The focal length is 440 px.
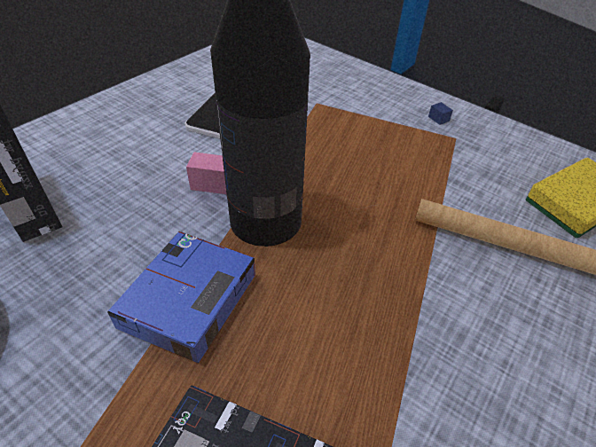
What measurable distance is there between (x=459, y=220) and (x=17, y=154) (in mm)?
415

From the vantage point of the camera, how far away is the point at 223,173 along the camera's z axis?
0.481 meters

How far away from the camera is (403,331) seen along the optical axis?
386 mm

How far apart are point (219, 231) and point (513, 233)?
1.001 feet

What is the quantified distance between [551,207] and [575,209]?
0.99 inches

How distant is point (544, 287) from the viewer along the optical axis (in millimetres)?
423

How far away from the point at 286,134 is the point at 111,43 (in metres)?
2.563

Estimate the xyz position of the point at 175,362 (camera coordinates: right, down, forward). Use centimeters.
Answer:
(-9.8, 11.1, 36.4)

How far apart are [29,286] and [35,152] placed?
20.2 cm

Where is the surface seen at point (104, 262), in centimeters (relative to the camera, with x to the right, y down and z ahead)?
(-18.1, 3.6, 43.3)

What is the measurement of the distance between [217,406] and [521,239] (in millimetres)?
332

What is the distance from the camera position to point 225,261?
15.85 inches

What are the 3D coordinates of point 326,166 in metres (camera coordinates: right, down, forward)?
(0.037, -0.071, 0.545)

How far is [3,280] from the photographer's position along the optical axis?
0.416 m

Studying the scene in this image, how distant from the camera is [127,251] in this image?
1.452 ft

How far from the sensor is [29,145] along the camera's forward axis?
1.810 feet

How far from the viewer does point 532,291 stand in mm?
420

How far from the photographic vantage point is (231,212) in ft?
1.454
